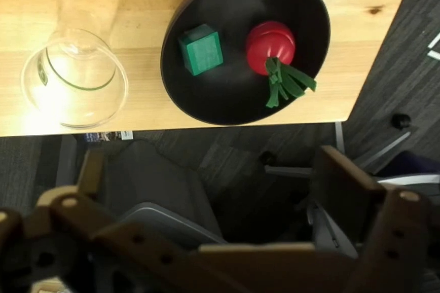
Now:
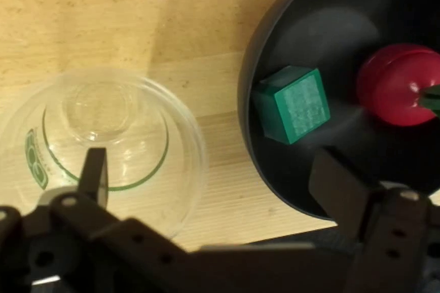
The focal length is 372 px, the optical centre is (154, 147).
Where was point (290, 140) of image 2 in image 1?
[194, 73]
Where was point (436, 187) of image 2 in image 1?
[272, 112]
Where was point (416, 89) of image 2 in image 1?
[268, 56]
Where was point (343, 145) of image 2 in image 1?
[235, 77]
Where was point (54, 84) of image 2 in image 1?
[54, 15]
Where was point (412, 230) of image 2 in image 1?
on the gripper
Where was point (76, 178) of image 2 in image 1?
[64, 74]
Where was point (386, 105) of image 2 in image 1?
[253, 60]
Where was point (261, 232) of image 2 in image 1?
[180, 123]
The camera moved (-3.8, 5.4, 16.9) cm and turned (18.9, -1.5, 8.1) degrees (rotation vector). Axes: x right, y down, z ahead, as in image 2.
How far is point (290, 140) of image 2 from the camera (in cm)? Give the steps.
Same point in image 1: (194, 73)
Lens distortion: small
With the camera's turn undone = (194, 73) rotated by (-18.9, 1.5, -8.1) degrees = (201, 191)
Disparity in x = 201 - 290 = -89 px
Pixels from centre = 201 - 154 = 47 px
Depth = (focal length · move right - pixels from centre · move ahead) / disparity = (372 · (-3.8) - 47 · 16.9) / (-89) = (-1413.6 - 794.3) / (-89) = -2207.9 / (-89) = 24.8 cm
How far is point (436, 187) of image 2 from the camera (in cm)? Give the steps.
Same point in image 1: (272, 112)
Lens distortion: small
With the camera's turn undone = (272, 112) rotated by (-18.9, 1.5, -8.1) degrees = (287, 219)
Disparity in x = 287 - 436 = -149 px
Pixels from centre = 287 - 154 = 133 px
Depth = (focal length · move right - pixels from centre · move ahead) / disparity = (372 · (-3.8) - 133 · 16.9) / (-149) = (-1413.6 - 2247.7) / (-149) = -3661.3 / (-149) = 24.6 cm
